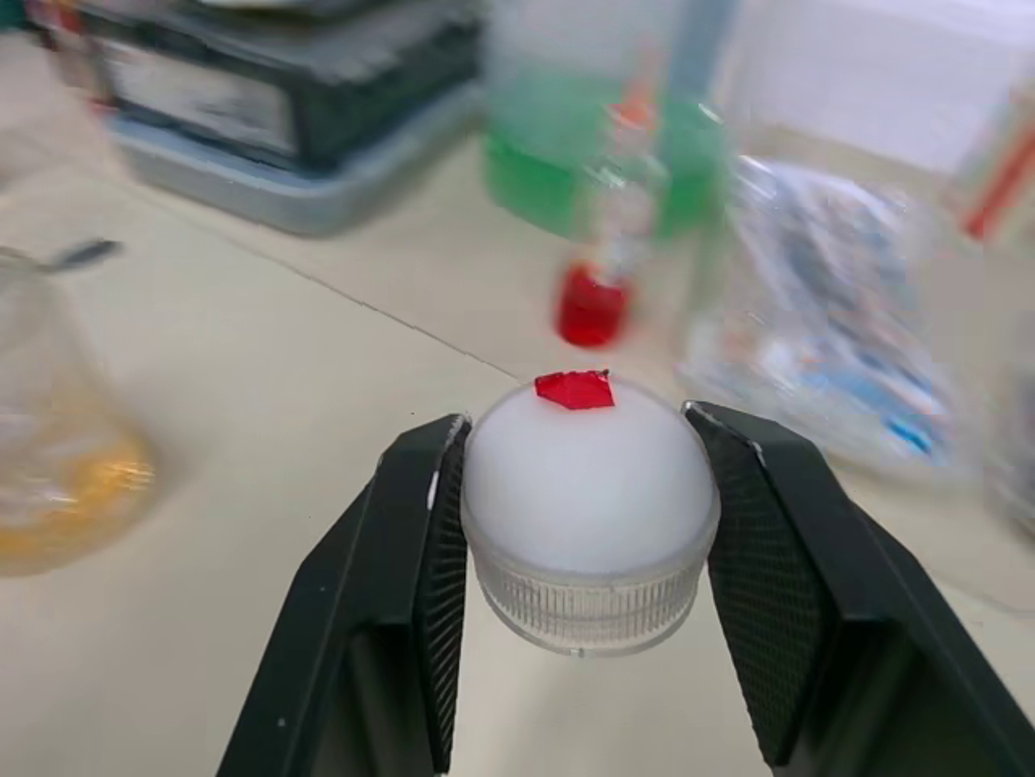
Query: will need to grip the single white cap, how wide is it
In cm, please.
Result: Best guess: 3.4 cm.
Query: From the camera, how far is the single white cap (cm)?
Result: 7.8 cm or so.
